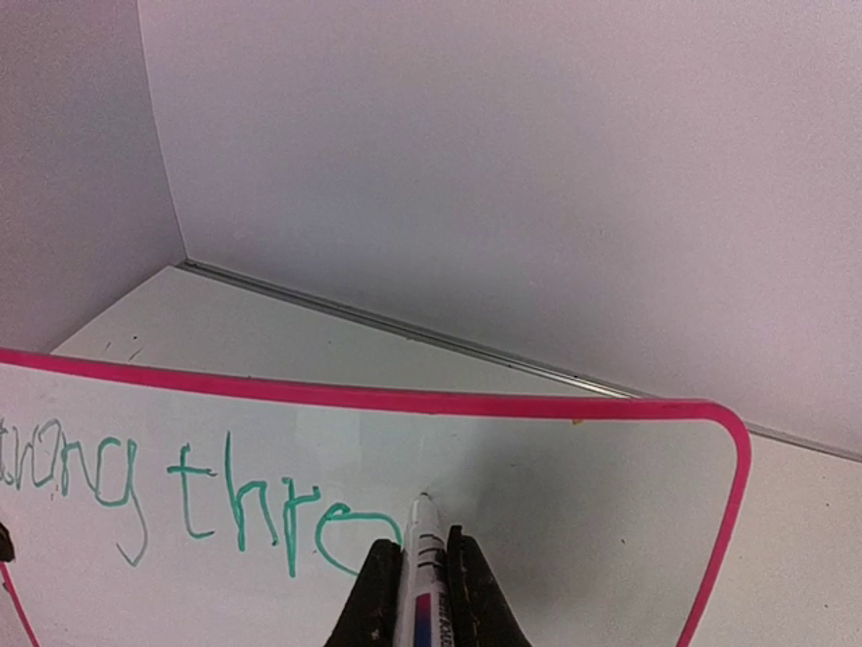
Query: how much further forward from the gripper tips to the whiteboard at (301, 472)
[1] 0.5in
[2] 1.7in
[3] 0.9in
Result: [2]
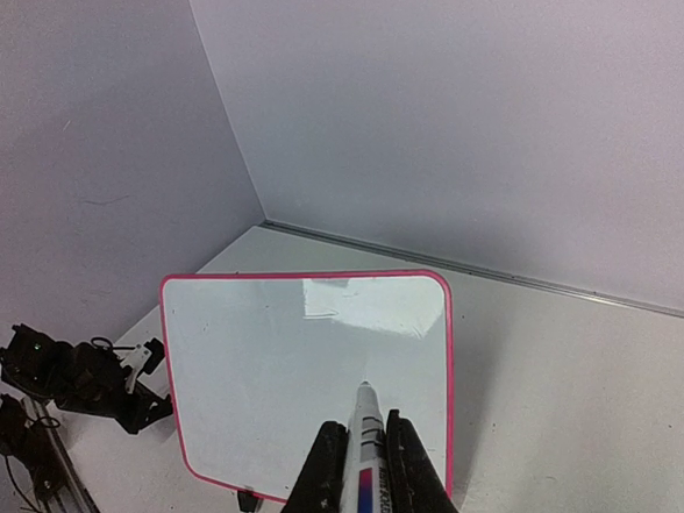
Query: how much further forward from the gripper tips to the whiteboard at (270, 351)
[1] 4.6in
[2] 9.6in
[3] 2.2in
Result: [2]
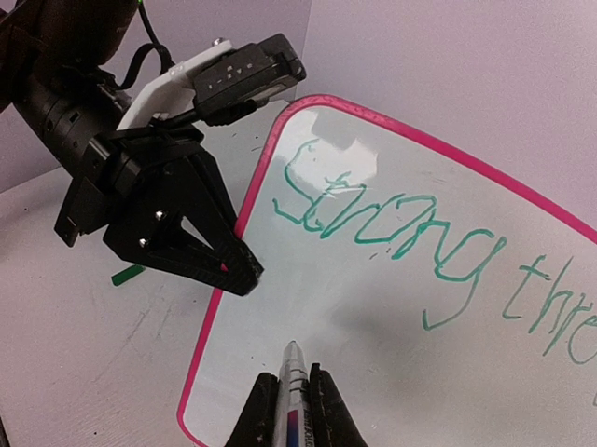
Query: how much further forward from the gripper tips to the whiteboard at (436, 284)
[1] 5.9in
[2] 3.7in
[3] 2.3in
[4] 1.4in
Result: [3]
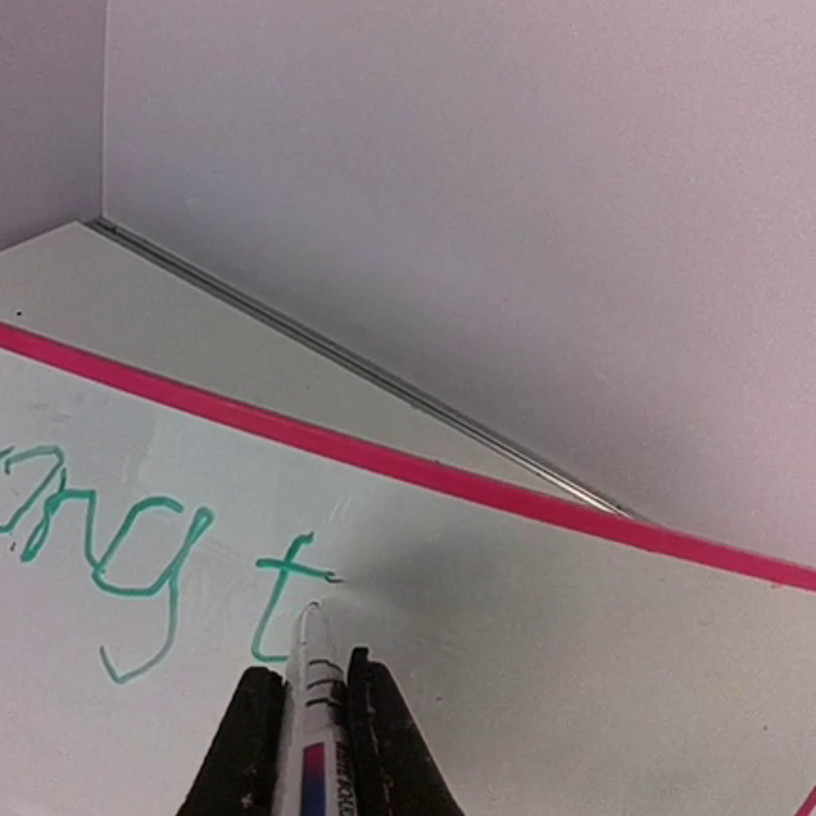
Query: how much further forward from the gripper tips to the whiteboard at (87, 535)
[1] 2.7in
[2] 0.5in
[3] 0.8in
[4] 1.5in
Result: [1]
